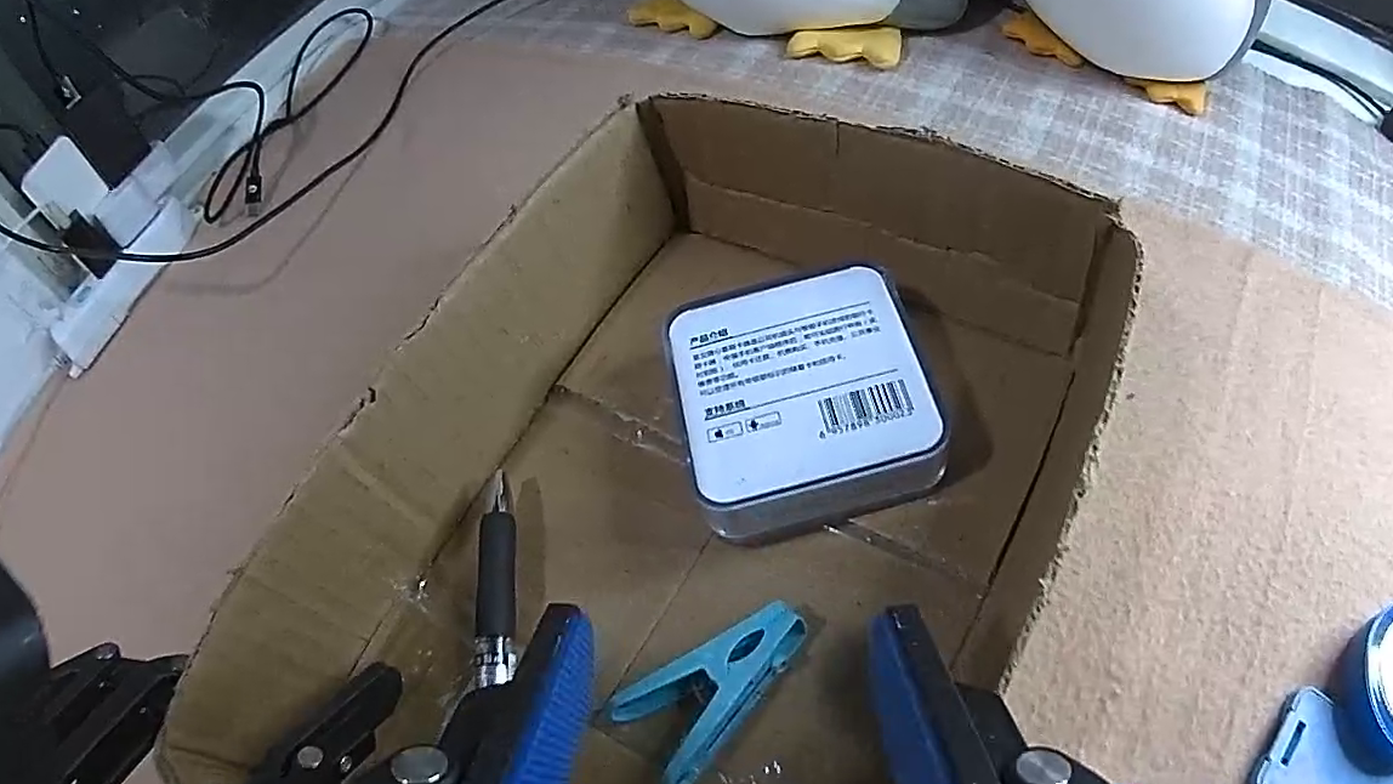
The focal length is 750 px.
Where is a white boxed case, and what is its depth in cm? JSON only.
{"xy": [805, 396], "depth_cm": 19.6}
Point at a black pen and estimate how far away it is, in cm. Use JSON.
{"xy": [495, 571], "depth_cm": 20.4}
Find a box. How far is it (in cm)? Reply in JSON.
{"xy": [336, 487], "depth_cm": 18.7}
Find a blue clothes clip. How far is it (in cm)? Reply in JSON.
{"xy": [723, 700], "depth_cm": 17.5}
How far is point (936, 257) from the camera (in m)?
0.221
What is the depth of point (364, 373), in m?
0.278
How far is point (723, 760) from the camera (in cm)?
18.0
